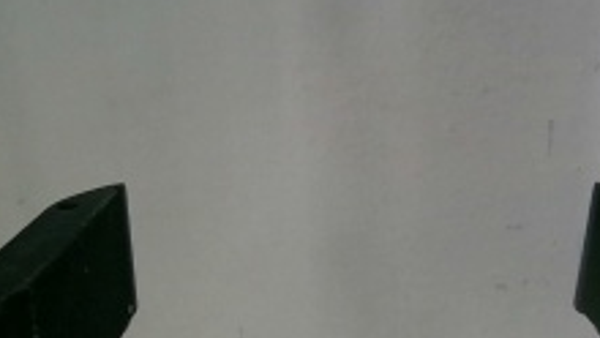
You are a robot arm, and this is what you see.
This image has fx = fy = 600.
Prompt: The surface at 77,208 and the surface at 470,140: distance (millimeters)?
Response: I get 178 mm.

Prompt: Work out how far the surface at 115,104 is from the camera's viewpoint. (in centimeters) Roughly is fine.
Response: 23 cm from the camera.

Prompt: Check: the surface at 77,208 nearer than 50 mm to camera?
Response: No

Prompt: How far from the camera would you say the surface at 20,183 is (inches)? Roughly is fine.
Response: I'd estimate 10 in.

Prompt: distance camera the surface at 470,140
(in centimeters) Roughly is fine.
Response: Around 24 cm.

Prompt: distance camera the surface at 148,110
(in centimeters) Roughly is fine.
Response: It's 23 cm away.

